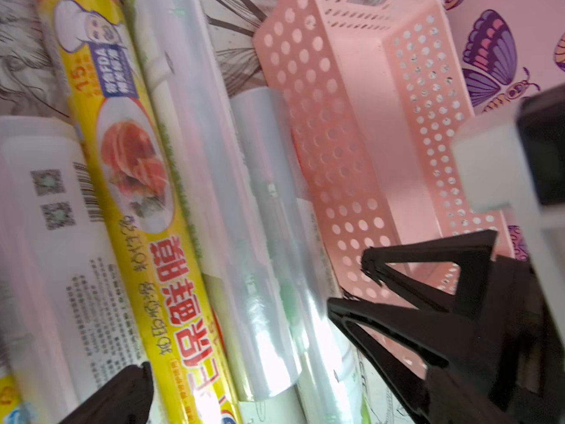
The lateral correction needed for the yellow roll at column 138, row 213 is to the left.
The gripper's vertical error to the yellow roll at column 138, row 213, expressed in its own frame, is 2.2 centimeters up.
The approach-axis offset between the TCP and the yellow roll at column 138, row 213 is 7.0 centimeters.
